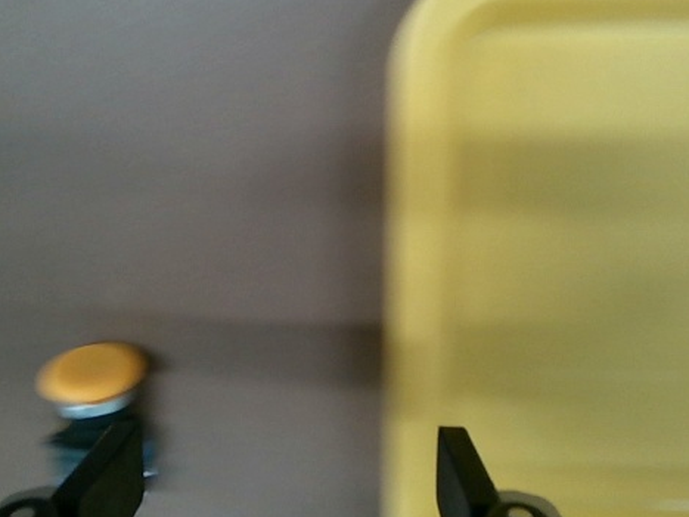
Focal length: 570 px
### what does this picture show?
a blurry view from above of a yellow tray on a grey surface, with a small orange-topped object and two black gripper fingers near the bottom.

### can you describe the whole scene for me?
a pale yellow tray with rounded corners fills the right side, resting on a plain grey surface. at the lower left there's a small object with a round orange top and a dark bluish lower part. two black gripper fingers poke in from the bottom edge.

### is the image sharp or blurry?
it's pretty blurry.

### Of point (168, 65) and the table located at (255, 458), which one is farther from the camera?
Farther: the table located at (255, 458)

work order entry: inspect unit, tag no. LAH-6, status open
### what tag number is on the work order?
LAH-6

